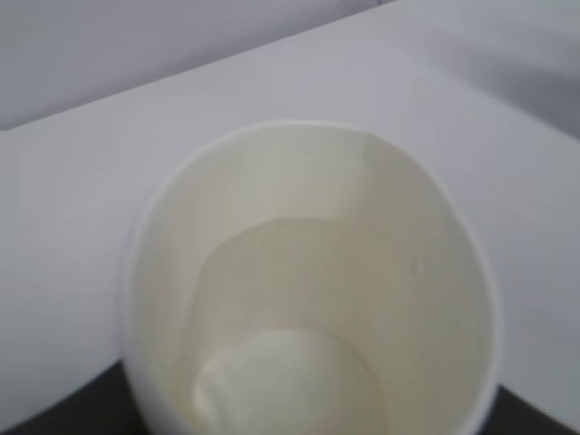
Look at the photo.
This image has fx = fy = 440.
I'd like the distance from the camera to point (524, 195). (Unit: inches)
9 inches
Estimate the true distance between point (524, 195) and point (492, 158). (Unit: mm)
31 millimeters
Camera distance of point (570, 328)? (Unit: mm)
172 millimeters
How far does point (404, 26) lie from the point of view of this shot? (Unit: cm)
38 centimeters
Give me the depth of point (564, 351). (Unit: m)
0.16 meters
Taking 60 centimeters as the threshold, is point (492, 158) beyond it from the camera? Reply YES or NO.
NO
